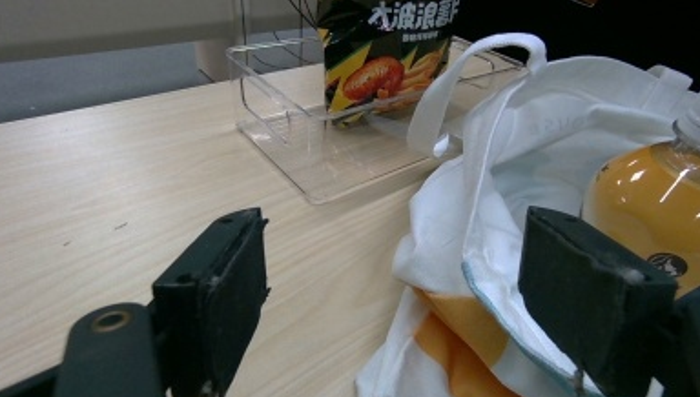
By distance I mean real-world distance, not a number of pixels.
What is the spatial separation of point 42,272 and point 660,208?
1.059 ft

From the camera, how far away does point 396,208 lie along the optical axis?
12.81 inches

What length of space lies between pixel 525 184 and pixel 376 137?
0.158 meters

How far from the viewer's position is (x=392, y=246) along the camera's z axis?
29.1cm

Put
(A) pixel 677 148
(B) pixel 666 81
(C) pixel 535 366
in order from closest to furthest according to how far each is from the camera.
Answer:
(A) pixel 677 148 → (C) pixel 535 366 → (B) pixel 666 81

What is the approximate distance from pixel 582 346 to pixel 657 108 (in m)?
0.301

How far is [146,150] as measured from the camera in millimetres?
363

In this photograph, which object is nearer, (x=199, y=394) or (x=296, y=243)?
(x=199, y=394)

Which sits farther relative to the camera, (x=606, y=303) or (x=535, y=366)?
(x=535, y=366)

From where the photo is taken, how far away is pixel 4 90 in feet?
5.708

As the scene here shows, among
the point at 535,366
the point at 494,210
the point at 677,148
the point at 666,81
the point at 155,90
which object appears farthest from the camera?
the point at 155,90

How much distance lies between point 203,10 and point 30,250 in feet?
4.765

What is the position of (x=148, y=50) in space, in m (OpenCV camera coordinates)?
(-1.117, -0.826, 2.234)

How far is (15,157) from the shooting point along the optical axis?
1.111 ft

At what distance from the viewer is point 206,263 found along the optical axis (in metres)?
0.071

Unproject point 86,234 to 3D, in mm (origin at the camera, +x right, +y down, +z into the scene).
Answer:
(-181, 25, 277)

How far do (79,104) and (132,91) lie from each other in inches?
8.69

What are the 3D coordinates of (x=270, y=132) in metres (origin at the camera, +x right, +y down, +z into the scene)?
(-0.078, -0.065, 0.394)

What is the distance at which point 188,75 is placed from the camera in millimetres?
2044

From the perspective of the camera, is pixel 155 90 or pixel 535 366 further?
pixel 155 90

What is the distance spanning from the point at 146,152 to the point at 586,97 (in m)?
0.359

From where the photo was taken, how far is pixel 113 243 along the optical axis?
27.2 cm

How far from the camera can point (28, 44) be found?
123.3cm
